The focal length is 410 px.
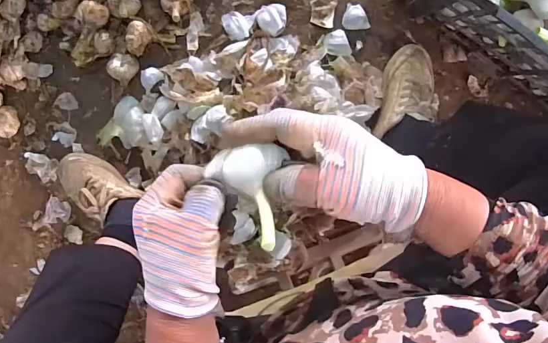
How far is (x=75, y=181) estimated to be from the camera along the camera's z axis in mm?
649

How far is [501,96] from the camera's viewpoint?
2.349 feet

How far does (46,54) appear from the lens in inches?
26.69

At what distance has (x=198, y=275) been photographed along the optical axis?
1.042 feet

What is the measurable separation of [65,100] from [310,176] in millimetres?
595

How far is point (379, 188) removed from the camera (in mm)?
295

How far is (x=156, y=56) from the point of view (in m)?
0.667

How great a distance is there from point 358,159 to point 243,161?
0.091 meters

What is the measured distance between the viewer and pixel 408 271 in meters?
0.370

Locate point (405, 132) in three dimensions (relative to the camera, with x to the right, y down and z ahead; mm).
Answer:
(204, -59, 613)

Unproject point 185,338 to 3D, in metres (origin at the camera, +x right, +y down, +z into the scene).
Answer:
(-0.074, 0.139, 0.317)

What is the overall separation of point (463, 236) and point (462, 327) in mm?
87

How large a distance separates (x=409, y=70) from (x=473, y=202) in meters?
0.403

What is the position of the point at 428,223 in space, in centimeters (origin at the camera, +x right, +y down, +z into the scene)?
(12.0, 4.2, 30.3)

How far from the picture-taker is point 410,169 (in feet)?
0.990

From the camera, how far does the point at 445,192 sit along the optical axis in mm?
303

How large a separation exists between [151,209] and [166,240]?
0.028 meters

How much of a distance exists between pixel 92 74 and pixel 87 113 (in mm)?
71
